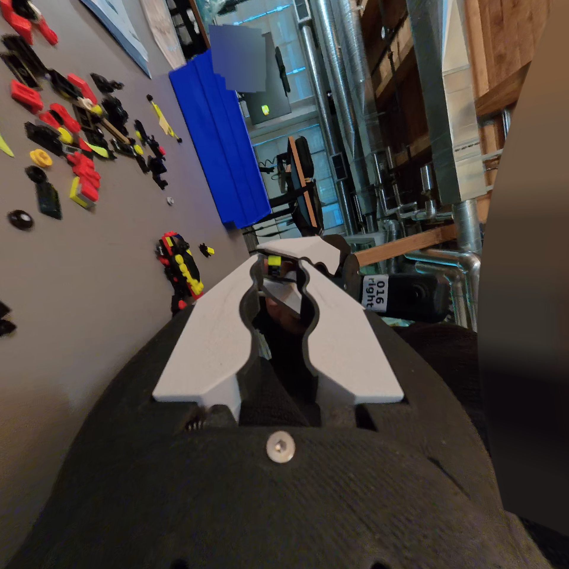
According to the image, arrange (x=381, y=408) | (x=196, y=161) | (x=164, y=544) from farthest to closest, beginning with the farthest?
(x=196, y=161) → (x=381, y=408) → (x=164, y=544)

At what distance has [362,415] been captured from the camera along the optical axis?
0.063m

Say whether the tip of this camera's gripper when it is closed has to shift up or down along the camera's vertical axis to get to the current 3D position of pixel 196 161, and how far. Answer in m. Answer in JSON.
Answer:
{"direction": "up", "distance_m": 0.207}

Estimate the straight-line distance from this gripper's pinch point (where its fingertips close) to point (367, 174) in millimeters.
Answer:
5258

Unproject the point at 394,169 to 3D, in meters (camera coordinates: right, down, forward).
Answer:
(1.863, -1.949, 4.062)

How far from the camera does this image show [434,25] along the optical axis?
2.070m

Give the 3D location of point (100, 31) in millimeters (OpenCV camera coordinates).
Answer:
(-173, -238, 225)

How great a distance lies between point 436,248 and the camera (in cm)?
314.1

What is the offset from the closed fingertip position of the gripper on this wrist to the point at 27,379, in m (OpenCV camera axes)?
(-0.097, 0.050, -0.063)

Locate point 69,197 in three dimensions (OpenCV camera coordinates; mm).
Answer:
(-120, -49, 133)

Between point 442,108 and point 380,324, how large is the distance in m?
3.073

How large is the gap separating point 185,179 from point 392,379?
367mm

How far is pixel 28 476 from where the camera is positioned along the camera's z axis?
0.269 feet

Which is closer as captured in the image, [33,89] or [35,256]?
[35,256]

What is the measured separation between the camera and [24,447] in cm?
8.3

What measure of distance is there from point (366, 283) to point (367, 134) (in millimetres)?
4825

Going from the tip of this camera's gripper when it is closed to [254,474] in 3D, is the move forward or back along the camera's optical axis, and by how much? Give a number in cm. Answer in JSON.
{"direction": "back", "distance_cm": 10.6}

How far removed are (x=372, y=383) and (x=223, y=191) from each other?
0.471 m

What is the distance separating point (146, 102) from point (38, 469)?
352 millimetres

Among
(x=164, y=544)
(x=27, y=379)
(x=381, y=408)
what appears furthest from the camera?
(x=27, y=379)

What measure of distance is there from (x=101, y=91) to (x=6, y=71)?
94 millimetres

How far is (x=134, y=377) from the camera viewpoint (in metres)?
0.068

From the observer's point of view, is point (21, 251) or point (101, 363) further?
point (101, 363)

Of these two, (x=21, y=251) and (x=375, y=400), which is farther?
(x=21, y=251)

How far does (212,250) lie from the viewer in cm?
32.4

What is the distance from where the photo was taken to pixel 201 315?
0.297 ft

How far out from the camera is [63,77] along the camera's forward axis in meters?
0.157
